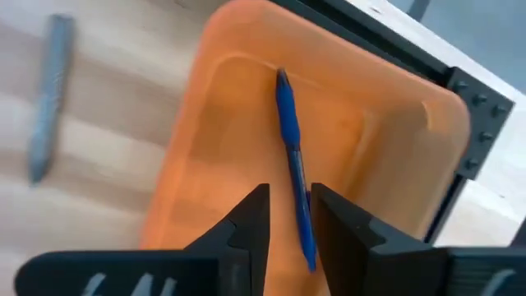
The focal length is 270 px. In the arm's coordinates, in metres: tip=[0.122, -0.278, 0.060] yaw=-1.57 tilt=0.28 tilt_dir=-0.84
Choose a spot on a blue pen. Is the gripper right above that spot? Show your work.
Blue pen: pixel (289, 127)
Where the gripper would land: (263, 159)
Error right in the image ~ 0.015 m
Error up in the image ~ 0.021 m
Image right, in the arm's axes = (cos(yaw), sin(yaw)) = (cos(-1.57), sin(-1.57)) = (0.001, -1.000)
Image up, in the arm's axes = (-sin(yaw), cos(yaw)) = (1.000, 0.001)
Move = error right * image right + error up * image up = 0.015 * (0.001, -1.000) + 0.021 * (1.000, 0.001) = (0.021, -0.015) m
Goal = tip + move = (0.122, -0.278) + (0.021, -0.015) = (0.143, -0.293) m
Length of the move = sqrt(0.021**2 + (-0.015)**2) = 0.026 m
Lined up (within 0.02 m)? 0.026 >= 0.02, so no
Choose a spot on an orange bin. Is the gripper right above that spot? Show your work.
Orange bin: pixel (384, 122)
Where the gripper would land: (263, 159)
Error right in the image ~ 0.082 m
Error up in the image ~ 0.023 m
Image right, in the arm's axes = (cos(yaw), sin(yaw)) = (cos(-1.57), sin(-1.57)) = (0.001, -1.000)
Image up, in the arm's axes = (-sin(yaw), cos(yaw)) = (1.000, 0.001)
Move = error right * image right + error up * image up = 0.082 * (0.001, -1.000) + 0.023 * (1.000, 0.001) = (0.023, -0.082) m
Goal = tip + move = (0.122, -0.278) + (0.023, -0.082) = (0.145, -0.360) m
Length of the move = sqrt(0.023**2 + (-0.082)**2) = 0.085 m
Lined up (within 0.02 m)? 0.085 >= 0.02, so no
